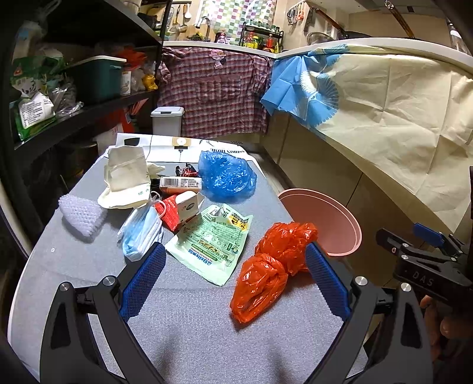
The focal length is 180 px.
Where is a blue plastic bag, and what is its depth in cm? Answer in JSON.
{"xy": [229, 180], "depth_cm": 34.6}
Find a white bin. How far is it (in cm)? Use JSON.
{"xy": [166, 118], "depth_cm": 94.9}
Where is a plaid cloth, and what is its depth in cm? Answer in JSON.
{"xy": [220, 99], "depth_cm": 115.4}
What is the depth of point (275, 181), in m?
1.133
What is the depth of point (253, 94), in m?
1.143
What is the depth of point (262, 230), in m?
0.293
